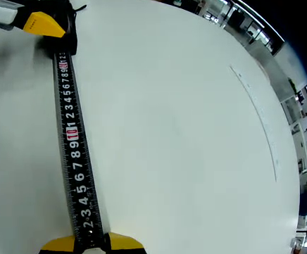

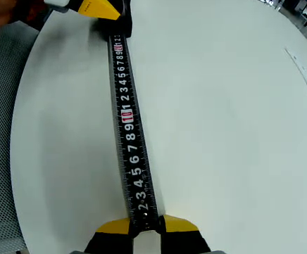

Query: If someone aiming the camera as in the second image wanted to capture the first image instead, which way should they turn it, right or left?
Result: right
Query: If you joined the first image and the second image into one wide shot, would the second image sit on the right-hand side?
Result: no
